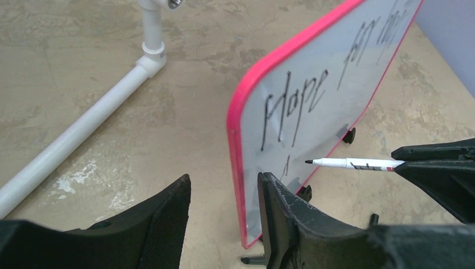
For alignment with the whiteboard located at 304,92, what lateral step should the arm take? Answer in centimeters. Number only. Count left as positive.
-5.3
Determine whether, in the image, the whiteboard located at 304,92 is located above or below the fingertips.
above
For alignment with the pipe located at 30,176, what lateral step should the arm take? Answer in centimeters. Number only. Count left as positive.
+24.7
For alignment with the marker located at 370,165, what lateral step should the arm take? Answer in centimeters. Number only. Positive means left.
-12.0
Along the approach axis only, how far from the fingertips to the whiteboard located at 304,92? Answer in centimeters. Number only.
5.5
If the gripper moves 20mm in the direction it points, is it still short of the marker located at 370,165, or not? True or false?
true
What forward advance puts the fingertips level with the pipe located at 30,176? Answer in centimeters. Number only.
7.6
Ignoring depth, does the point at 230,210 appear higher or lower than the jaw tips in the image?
lower
